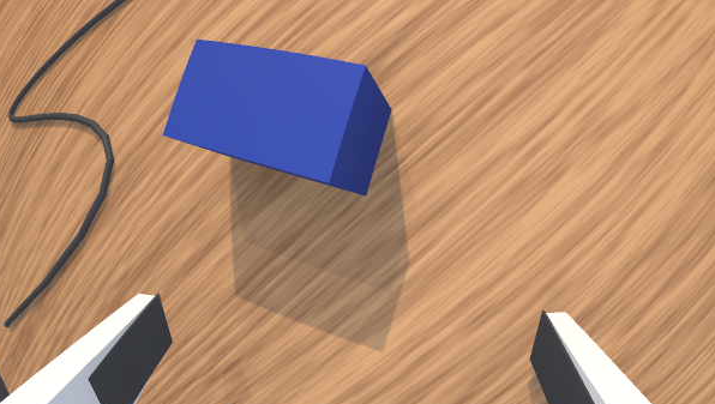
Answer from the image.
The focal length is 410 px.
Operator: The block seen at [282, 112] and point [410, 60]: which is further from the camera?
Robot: point [410, 60]
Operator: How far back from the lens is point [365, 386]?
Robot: approximately 0.120 metres
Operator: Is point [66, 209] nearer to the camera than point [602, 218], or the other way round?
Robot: point [602, 218]
